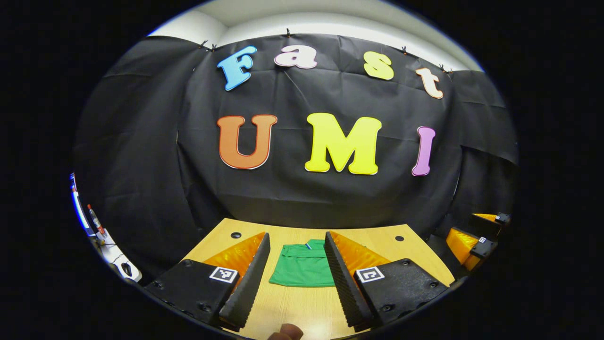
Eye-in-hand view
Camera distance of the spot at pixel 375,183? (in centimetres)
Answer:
That's 67.2 cm.
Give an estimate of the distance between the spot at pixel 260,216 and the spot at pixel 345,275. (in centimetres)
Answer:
Around 75.3 cm.
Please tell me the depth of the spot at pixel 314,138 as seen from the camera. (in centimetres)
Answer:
Around 66.7 cm.
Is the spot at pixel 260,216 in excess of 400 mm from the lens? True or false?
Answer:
true
